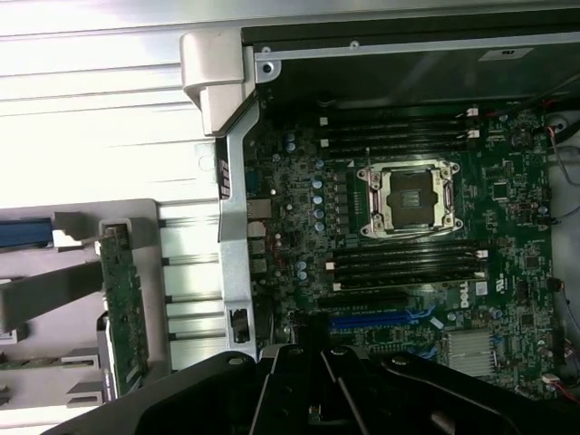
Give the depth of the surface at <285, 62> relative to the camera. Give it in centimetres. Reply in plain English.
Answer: It's 20.2 cm away.
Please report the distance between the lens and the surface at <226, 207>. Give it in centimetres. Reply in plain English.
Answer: I'd say 21.6 cm.
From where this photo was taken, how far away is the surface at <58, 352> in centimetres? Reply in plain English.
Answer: The depth is 36.5 cm.
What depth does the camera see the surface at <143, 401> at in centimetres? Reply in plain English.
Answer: The surface at <143, 401> sits about 8.1 cm away.
